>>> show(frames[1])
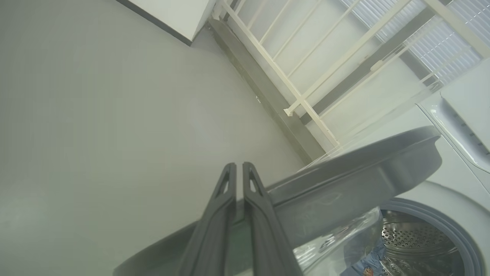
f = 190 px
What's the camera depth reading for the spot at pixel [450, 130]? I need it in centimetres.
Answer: 34 centimeters.
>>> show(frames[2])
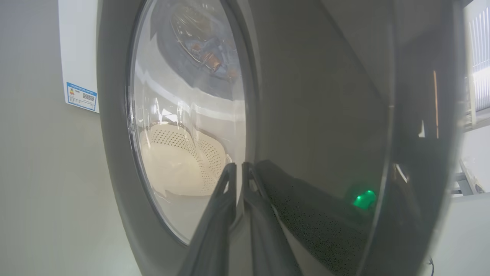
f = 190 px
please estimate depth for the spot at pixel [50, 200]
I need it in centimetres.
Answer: 45 centimeters.
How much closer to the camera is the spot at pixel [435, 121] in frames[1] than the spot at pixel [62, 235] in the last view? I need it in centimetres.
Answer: 9 centimeters.
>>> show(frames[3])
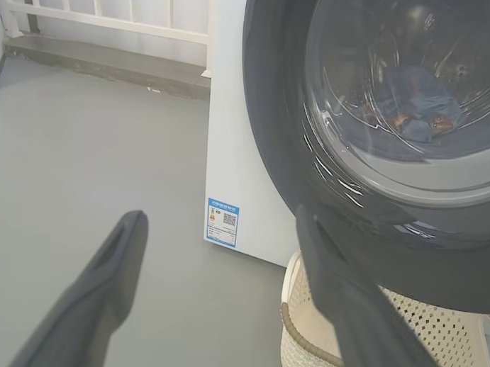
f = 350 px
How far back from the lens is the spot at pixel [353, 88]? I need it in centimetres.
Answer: 52 centimeters.
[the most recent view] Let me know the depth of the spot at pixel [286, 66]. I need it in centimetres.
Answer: 50 centimeters.
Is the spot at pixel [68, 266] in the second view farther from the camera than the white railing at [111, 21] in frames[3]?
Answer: No.
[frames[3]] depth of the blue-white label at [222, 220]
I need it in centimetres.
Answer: 70 centimeters.
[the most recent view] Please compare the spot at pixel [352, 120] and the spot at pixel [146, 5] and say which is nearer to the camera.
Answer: The spot at pixel [352, 120].
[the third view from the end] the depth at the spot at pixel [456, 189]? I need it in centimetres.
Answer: 35 centimeters.
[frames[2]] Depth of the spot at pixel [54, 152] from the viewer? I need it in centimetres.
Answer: 48 centimeters.
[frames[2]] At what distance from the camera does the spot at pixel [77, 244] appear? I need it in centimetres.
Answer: 46 centimeters.
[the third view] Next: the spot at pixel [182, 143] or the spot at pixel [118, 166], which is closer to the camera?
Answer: The spot at pixel [118, 166].
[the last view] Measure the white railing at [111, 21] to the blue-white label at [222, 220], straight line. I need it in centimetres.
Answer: 122 centimeters.
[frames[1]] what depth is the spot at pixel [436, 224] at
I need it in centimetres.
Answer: 39 centimeters.
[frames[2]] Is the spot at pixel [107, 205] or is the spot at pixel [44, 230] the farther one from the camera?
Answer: The spot at pixel [107, 205].
